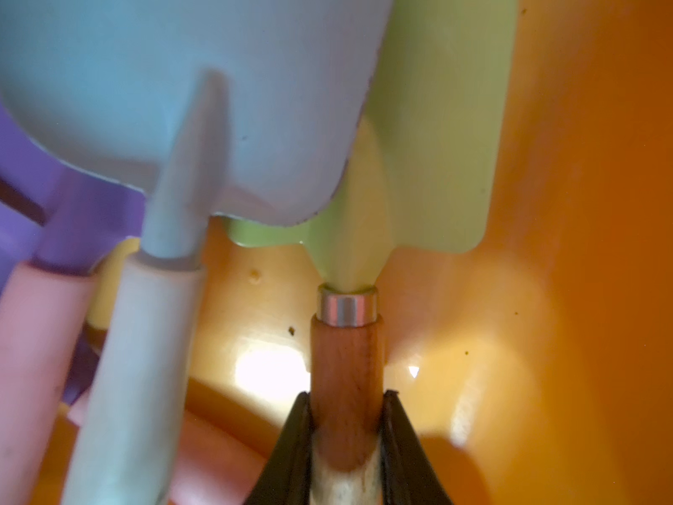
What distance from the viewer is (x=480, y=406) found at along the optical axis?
110 mm

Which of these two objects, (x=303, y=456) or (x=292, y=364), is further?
(x=292, y=364)

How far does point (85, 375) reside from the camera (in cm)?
9.6

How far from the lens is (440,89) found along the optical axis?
0.247 ft

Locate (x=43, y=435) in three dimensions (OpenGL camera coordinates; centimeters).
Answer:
(-8.2, -4.8, -8.4)

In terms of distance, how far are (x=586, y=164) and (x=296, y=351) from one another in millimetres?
112

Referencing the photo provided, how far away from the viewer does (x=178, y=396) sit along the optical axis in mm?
72

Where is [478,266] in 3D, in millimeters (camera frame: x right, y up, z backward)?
(49, -4, -95)

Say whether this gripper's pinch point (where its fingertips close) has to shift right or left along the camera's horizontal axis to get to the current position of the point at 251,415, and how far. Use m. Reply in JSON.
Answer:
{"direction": "left", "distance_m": 0.037}

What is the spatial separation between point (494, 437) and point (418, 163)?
107 mm

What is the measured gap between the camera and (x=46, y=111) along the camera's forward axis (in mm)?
65

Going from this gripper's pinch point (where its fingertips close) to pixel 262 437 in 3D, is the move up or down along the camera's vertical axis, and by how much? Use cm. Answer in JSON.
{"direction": "down", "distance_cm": 1.9}

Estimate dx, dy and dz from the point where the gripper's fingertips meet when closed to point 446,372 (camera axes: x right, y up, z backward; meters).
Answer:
(0.037, 0.007, -0.010)

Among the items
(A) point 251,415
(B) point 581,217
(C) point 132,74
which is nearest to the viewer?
(C) point 132,74

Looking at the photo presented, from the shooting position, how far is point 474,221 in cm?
8.8

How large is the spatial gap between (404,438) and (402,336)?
0.037 metres

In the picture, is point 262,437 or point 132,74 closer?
point 132,74

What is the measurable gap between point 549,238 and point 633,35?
57 mm

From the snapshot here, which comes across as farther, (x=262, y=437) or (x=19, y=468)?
(x=262, y=437)

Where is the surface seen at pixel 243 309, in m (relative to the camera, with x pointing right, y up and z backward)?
(-0.032, -0.018, -0.100)

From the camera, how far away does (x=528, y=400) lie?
0.356 ft

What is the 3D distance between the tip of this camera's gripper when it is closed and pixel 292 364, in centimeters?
2.5

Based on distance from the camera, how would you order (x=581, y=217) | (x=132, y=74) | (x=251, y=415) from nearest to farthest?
(x=132, y=74) → (x=581, y=217) → (x=251, y=415)

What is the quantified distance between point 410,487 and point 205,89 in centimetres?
9.0

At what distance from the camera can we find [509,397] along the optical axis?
109 millimetres

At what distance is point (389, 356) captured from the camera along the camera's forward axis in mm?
104

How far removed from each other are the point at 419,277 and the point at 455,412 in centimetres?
5.6
